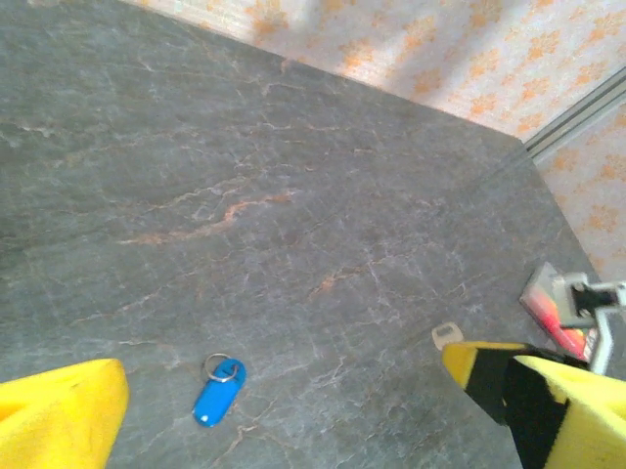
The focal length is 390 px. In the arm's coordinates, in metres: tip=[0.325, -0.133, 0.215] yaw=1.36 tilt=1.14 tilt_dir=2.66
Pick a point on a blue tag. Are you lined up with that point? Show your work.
Blue tag: at (219, 390)
Going straight down, the gripper lands at: (156, 453)
Gap right in the picture ≈ 0.033 m
Gap up in the picture ≈ 0.041 m
Picture right, in the arm's axes = (cos(yaw), sin(yaw)) = (cos(1.36), sin(1.36)) = (0.209, 0.978)
Picture up, in the arm's axes = (-sin(yaw), cos(yaw)) = (-0.978, 0.209)
Move = gap right × picture right + gap up × picture up = 0.033 × (0.209, 0.978) + 0.041 × (-0.978, 0.209) = (-0.033, 0.041) m
Goal = tip + move = (0.325, -0.133) + (-0.033, 0.041) = (0.292, -0.092) m
Distance to move = √((-0.033)² + 0.041²) = 0.053 m
Lined up (within 0.02 m)? 0.053 ≥ 0.02, so no
